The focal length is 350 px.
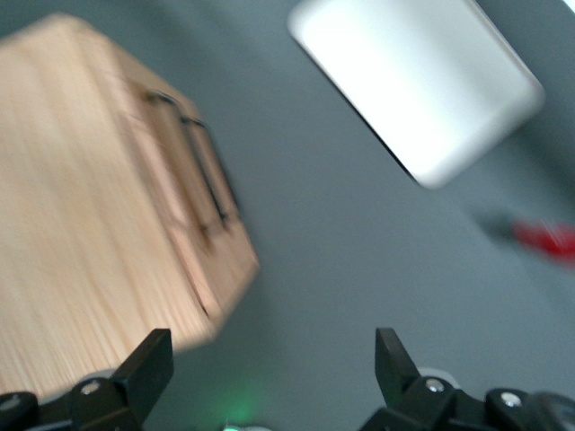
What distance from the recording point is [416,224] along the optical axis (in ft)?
2.14

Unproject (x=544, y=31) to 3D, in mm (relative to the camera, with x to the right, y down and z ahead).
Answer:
(448, -328, 610)

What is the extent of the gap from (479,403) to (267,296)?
60.2 centimetres

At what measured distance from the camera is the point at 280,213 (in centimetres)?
66.5

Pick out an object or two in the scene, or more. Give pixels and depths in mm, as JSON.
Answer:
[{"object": "cabinet", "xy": [82, 198], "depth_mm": 347}]

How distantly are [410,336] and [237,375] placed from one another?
0.35m

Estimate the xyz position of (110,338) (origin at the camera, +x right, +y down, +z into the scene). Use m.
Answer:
(-0.189, 0.128, 0.358)

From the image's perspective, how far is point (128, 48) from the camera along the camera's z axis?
65.6cm

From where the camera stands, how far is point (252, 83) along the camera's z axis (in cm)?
64.9

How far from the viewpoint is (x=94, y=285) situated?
354 mm

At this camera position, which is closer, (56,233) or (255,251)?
(56,233)

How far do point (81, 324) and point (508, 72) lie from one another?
0.76 meters

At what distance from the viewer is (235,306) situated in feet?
2.25

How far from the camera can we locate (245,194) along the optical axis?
666 millimetres

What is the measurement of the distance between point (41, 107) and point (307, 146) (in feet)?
1.37

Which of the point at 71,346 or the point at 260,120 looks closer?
the point at 71,346

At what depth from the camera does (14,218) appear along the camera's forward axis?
1.164 feet

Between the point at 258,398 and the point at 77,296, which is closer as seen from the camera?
the point at 77,296
